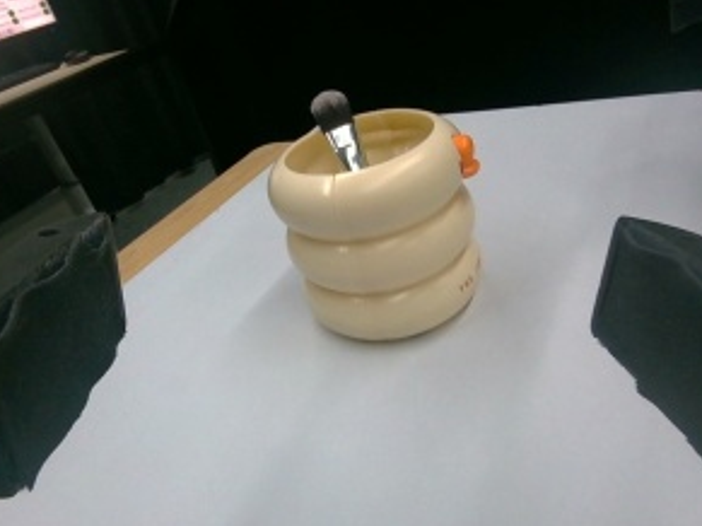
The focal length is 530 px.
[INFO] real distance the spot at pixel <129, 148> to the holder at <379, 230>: 236 centimetres
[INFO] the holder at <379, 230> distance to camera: 24 centimetres
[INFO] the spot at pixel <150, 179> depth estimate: 243 centimetres
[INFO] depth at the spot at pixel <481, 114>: 54 centimetres
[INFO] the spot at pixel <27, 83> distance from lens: 130 centimetres
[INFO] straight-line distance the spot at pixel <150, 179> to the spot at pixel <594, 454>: 250 centimetres
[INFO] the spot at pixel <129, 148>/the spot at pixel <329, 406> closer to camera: the spot at pixel <329, 406>
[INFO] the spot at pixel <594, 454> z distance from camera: 21 centimetres
